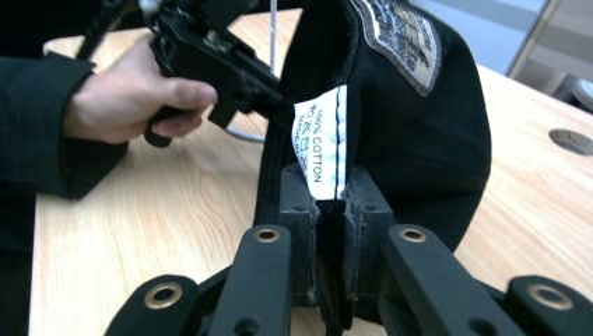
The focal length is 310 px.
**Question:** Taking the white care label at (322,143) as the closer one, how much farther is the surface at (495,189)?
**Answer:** The front-to-back separation from the white care label at (322,143) back to the surface at (495,189) is 7.4 in.

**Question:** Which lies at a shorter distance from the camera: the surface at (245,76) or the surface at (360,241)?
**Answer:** Looking at the surface at (245,76) and the surface at (360,241), what sits nearer the lens is the surface at (360,241).

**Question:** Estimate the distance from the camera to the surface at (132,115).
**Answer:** The surface at (132,115) lies at roughly 8.5 in from the camera.

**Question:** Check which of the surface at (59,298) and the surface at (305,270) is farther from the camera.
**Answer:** When the surface at (59,298) and the surface at (305,270) are compared by camera distance, the farther is the surface at (59,298).

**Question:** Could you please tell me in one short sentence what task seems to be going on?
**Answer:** A black cap seems to be being handled with grippers on a wooden table.

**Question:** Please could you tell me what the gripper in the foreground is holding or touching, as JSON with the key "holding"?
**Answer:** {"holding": "black cap"}

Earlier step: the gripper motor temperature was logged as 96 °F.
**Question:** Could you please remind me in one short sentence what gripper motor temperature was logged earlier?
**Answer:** The gripper motor temperature was logged as 96 °F.

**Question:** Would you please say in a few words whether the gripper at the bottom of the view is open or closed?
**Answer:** Nearly closed, pinching fabric.

